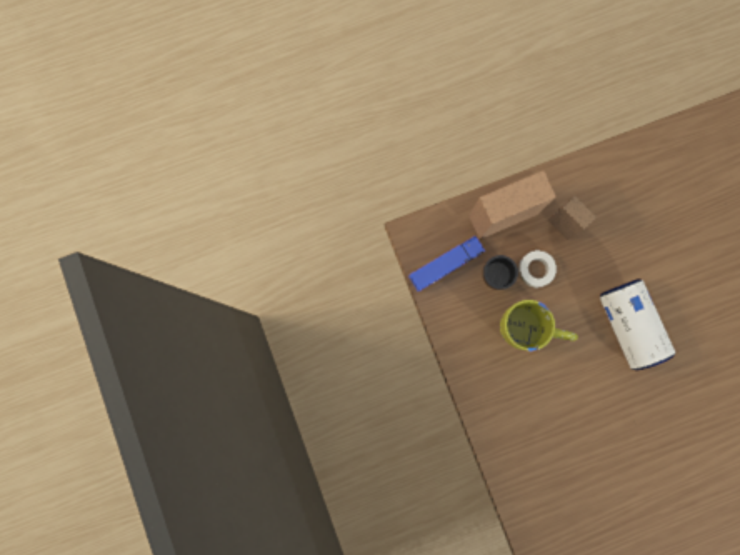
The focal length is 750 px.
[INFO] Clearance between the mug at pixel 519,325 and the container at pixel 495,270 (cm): 2.6 cm
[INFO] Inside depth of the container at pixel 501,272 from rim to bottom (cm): 3.7 cm
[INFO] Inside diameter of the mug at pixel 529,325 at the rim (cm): 6.6 cm
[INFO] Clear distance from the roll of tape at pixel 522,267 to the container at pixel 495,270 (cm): 0.9 cm
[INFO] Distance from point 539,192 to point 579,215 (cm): 7.6 cm
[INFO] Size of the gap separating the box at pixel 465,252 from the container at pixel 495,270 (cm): 1.5 cm
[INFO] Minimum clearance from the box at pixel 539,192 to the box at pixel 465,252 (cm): 0.8 cm
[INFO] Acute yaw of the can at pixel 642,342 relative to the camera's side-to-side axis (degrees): 69 degrees
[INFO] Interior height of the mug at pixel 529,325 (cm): 7.1 cm
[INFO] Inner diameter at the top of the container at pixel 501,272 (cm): 4.4 cm
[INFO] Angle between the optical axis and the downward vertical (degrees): 6 degrees
